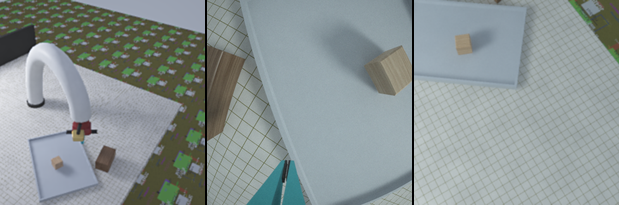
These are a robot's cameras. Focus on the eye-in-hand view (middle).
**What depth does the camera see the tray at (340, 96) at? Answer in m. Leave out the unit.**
0.139

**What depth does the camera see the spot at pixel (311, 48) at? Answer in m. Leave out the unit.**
0.132

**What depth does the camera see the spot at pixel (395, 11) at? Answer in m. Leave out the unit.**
0.127

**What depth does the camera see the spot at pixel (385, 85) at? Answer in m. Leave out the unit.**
0.115

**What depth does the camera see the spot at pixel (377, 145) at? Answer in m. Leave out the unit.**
0.148

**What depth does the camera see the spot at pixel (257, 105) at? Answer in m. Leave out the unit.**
0.142

